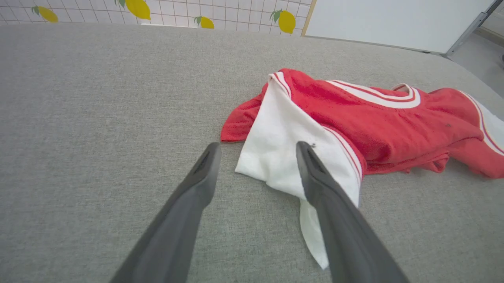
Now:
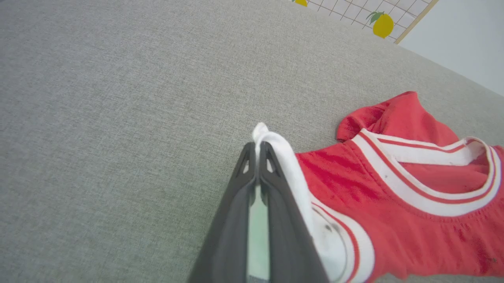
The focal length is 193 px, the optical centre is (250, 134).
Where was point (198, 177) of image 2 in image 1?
[67, 237]
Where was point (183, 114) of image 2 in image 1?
[45, 176]
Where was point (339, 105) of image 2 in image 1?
[220, 109]
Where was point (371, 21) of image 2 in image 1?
[275, 20]
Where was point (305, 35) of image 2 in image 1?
[182, 54]
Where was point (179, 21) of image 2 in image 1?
[40, 83]
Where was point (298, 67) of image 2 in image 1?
[173, 87]
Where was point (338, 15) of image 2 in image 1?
[244, 23]
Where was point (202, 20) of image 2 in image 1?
[66, 73]
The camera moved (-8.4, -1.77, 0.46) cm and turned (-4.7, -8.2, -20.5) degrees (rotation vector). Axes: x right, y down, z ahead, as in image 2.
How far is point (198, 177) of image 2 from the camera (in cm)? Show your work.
In image 1: (67, 237)
Lens distortion: too large to triangulate
Depth by eye ≈ 14.4 cm
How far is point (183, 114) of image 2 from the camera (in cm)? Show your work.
In image 1: (45, 176)
Lens distortion: too large to triangulate
Depth by eye ≈ 16.3 cm
